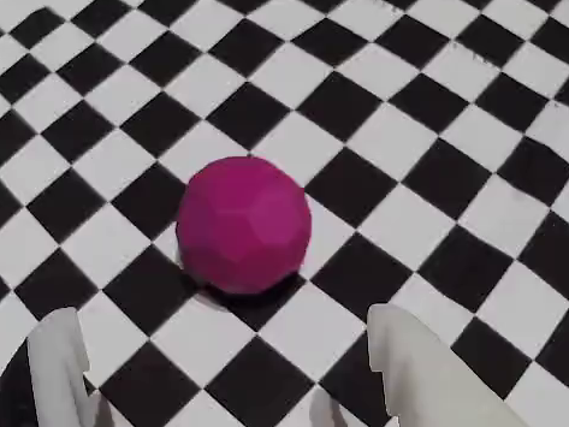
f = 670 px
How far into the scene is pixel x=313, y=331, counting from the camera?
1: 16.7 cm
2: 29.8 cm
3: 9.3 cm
1
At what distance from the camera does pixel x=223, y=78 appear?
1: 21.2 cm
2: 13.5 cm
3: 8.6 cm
1
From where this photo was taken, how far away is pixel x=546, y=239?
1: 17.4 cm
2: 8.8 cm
1
